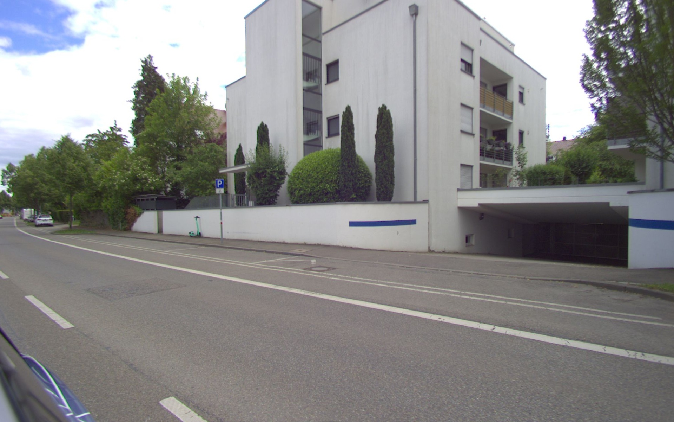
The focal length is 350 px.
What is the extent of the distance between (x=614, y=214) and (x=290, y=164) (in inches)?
591

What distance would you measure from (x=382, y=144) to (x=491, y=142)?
8.82 metres

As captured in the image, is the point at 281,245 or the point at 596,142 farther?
the point at 596,142

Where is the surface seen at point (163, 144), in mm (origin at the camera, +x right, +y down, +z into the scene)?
(-13413, -5082, 27875)

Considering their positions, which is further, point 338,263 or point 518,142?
point 518,142

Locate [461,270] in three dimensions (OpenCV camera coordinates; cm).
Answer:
(321, 146, 865)

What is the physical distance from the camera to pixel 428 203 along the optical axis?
14.8 m

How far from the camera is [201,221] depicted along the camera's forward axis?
20.1 meters

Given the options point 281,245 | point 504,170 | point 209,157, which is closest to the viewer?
point 281,245

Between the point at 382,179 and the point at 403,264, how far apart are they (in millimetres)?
5413

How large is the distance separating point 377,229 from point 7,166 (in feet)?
198

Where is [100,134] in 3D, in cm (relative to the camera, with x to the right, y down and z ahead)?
(-2613, -822, 3952)

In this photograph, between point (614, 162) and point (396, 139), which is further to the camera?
point (614, 162)

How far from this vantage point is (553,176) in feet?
55.2

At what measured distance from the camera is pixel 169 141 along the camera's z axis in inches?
1095

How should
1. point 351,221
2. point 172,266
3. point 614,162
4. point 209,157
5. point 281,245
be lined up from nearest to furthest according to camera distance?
point 172,266 < point 351,221 < point 281,245 < point 209,157 < point 614,162

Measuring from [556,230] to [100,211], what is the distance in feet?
126

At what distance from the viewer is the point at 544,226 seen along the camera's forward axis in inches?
971

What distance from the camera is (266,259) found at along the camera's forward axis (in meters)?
11.9

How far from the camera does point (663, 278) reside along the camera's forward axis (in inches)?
265

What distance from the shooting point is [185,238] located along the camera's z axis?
2099 centimetres

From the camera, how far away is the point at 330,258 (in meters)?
11.5

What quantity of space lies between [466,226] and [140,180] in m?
23.7
